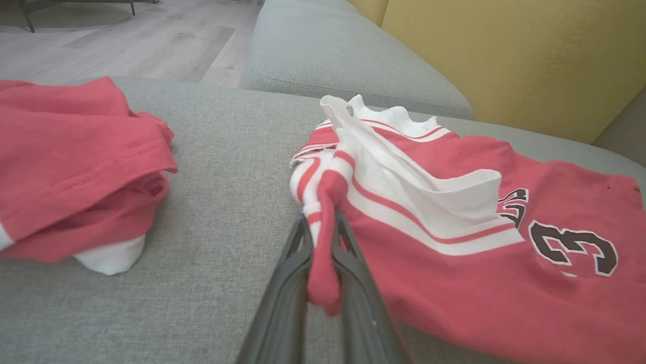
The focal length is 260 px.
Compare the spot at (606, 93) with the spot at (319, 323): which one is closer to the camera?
spot at (319, 323)
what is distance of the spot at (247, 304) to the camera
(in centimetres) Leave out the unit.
13.9
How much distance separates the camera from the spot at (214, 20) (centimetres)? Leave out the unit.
210.6
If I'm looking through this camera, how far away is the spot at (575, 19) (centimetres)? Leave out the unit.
49.0
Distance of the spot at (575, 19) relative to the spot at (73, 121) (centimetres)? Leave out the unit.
76.1
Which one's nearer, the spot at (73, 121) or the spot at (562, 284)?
spot at (73, 121)
